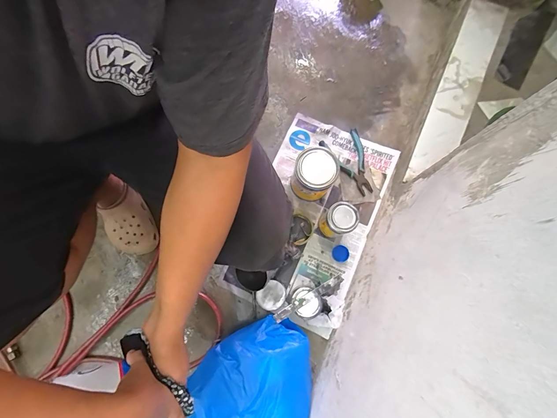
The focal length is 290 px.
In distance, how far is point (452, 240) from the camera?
37.7cm

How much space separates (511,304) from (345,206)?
425 millimetres

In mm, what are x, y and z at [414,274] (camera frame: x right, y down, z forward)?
(209, 100, 438)

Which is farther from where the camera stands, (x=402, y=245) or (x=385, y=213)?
(x=385, y=213)

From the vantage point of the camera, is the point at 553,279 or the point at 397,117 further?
the point at 397,117

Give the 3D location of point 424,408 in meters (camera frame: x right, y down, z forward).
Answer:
(0.153, 0.210, 0.300)

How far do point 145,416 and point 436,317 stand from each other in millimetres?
351

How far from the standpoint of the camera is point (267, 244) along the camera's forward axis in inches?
16.52

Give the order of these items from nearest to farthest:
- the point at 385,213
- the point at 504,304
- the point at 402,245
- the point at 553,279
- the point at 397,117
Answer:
1. the point at 553,279
2. the point at 504,304
3. the point at 402,245
4. the point at 385,213
5. the point at 397,117

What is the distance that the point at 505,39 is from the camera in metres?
0.81

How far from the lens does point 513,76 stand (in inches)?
30.38

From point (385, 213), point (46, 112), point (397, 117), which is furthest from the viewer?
point (397, 117)

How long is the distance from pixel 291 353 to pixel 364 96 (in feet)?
2.42

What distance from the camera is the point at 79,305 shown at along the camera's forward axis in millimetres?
723

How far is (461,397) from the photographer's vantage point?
10.31 inches

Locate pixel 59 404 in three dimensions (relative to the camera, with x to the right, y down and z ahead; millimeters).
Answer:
(-203, 181, 264)

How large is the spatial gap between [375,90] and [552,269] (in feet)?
2.58

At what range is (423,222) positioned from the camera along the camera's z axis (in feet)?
1.59

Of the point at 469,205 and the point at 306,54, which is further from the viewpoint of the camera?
the point at 306,54

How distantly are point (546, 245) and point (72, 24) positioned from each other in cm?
41.0

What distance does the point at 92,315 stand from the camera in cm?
71.6

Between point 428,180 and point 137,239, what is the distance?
0.68 meters

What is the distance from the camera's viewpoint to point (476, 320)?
0.28 m
